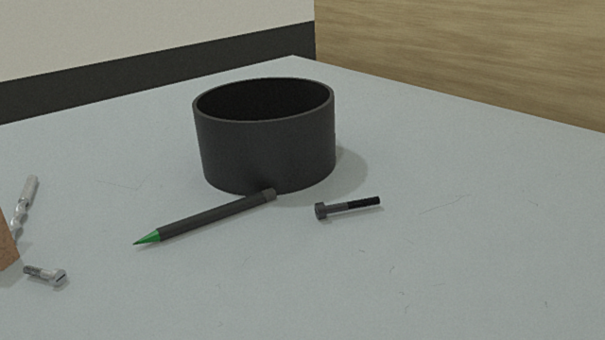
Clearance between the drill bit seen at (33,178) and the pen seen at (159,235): 8 cm
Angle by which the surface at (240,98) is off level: 90°
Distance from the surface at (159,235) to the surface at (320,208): 10 cm
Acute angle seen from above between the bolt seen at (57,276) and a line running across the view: 21°
